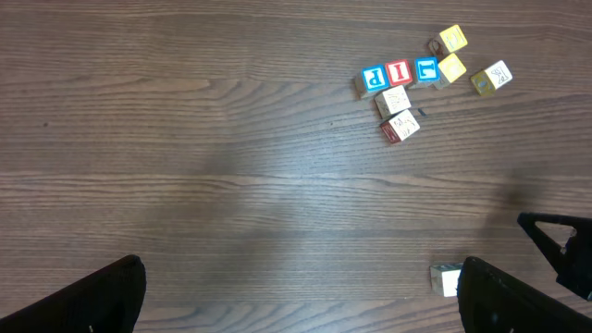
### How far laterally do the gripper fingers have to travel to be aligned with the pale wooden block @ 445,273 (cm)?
Roughly 18.4 centimeters right.

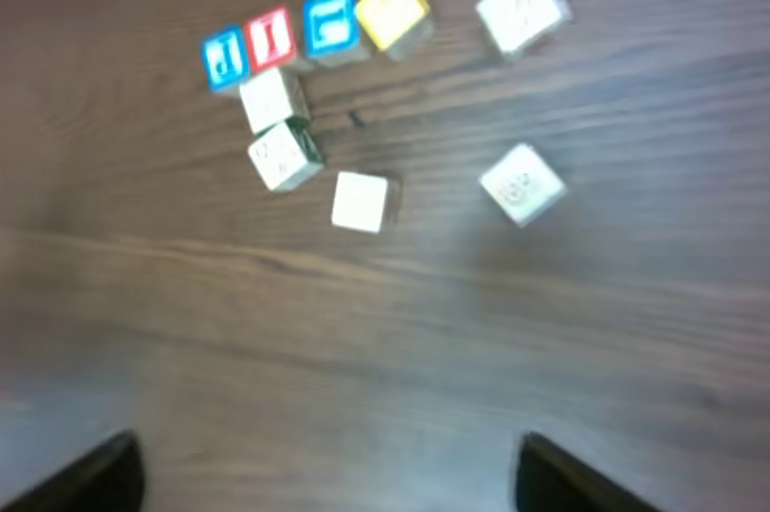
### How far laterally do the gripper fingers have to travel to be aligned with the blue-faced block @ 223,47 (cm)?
Roughly 6.6 centimeters left.

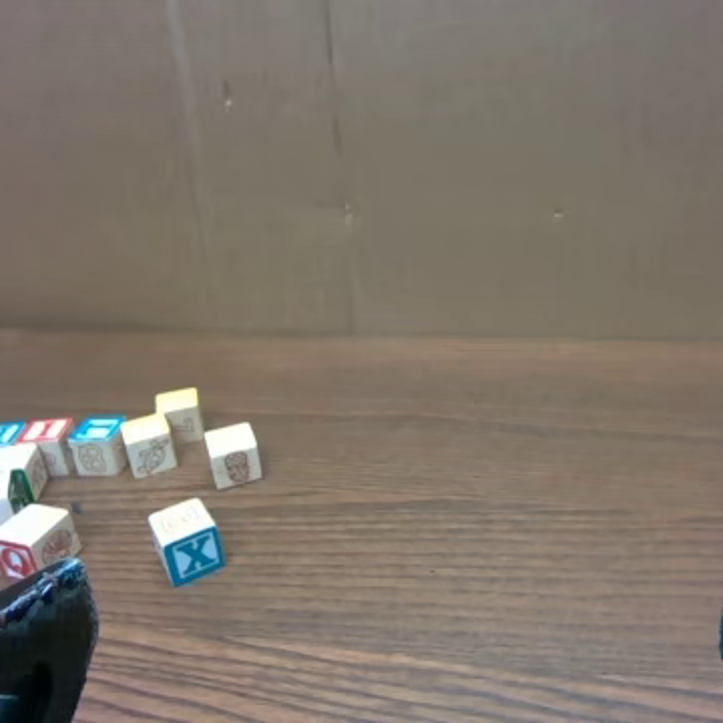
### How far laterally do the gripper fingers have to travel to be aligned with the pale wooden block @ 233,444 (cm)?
Roughly 11.4 centimeters left.

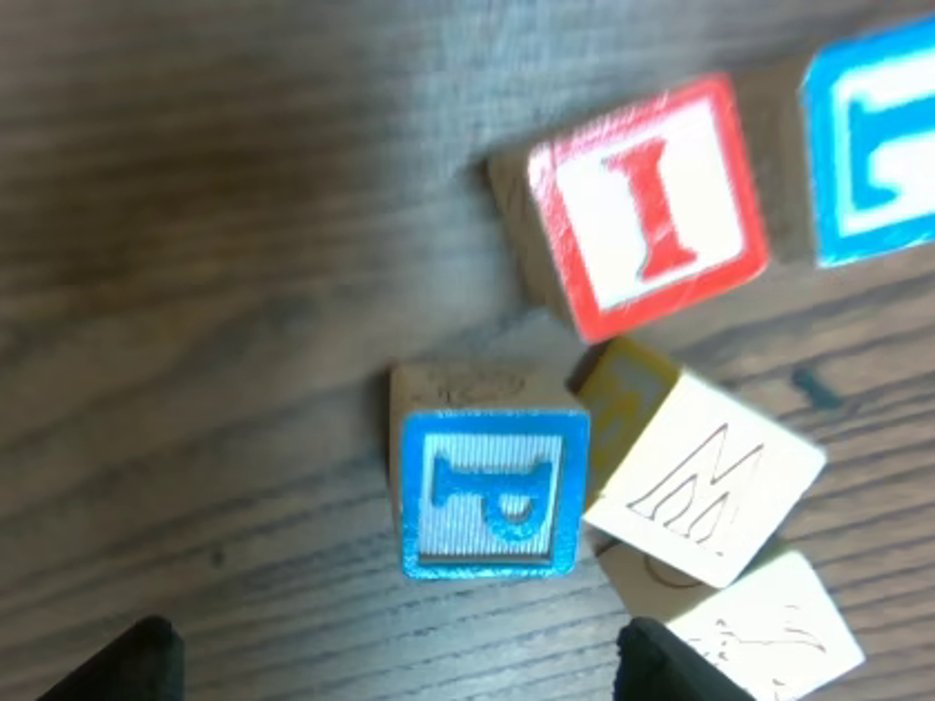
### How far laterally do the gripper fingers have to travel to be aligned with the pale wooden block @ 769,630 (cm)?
Roughly 7.0 centimeters right.

